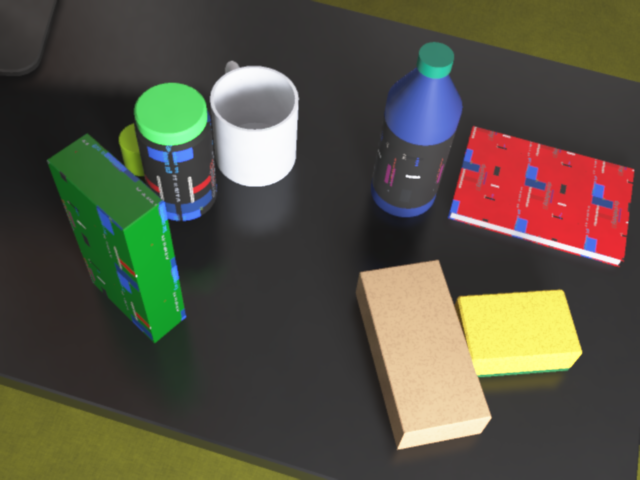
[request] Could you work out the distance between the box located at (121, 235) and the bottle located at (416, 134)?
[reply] about 281 millimeters
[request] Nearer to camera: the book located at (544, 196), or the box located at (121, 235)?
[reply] the box
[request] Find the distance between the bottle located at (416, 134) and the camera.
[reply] about 715 millimeters
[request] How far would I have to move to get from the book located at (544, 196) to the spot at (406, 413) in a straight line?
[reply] about 301 millimeters
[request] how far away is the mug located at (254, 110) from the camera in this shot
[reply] about 859 millimeters
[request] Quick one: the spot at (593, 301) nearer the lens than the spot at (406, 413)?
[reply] no
